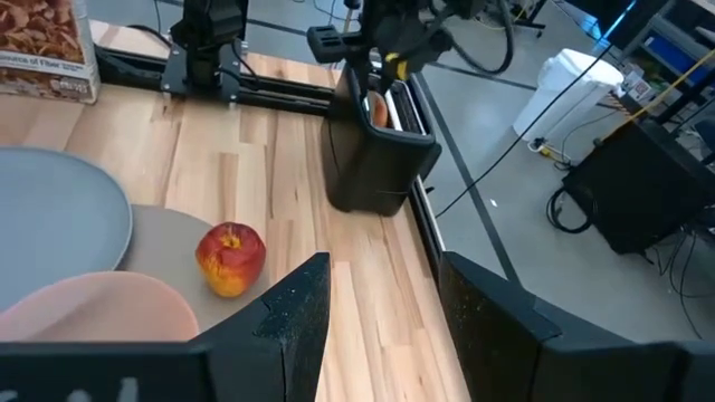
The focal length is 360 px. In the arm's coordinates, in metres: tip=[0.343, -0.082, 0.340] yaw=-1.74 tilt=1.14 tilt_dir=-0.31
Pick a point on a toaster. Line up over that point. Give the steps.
Toaster: pixel (374, 151)
Going straight down, the gripper lands: below the image
Error right in the image ≈ 0.080 m
Error up in the image ≈ 0.325 m
Image right, in the arm's axes = (cos(yaw), sin(yaw)) = (cos(-1.74), sin(-1.74)) = (-0.168, -0.986)
Image up, in the arm's axes = (-sin(yaw), cos(yaw)) = (0.986, -0.168)
Move = error right · image right + error up · image up = 0.080 · (-0.168, -0.986) + 0.325 · (0.986, -0.168) = (0.307, -0.133) m
Goal = tip + move = (0.343, -0.082) + (0.307, -0.133) = (0.650, -0.215) m
Length of the move = √(0.307² + (-0.133)²) = 0.335 m
Lined up to begin with (within 0.02 m)? 0.335 ≥ 0.02, so no
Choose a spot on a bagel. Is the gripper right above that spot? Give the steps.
Bagel: pixel (381, 109)
Going straight down, the gripper lands: below the image
Error right in the image ≈ 0.084 m
Error up in the image ≈ 0.392 m
Image right, in the arm's axes = (cos(yaw), sin(yaw)) = (cos(-1.74), sin(-1.74)) = (-0.168, -0.986)
Image up, in the arm's axes = (-sin(yaw), cos(yaw)) = (0.986, -0.168)
Move = error right · image right + error up · image up = 0.084 · (-0.168, -0.986) + 0.392 · (0.986, -0.168) = (0.372, -0.149) m
Goal = tip + move = (0.343, -0.082) + (0.372, -0.149) = (0.715, -0.231) m
Length of the move = √(0.372² + (-0.149)²) = 0.401 m
Lined up (within 0.02 m)? 0.401 ≥ 0.02, so no
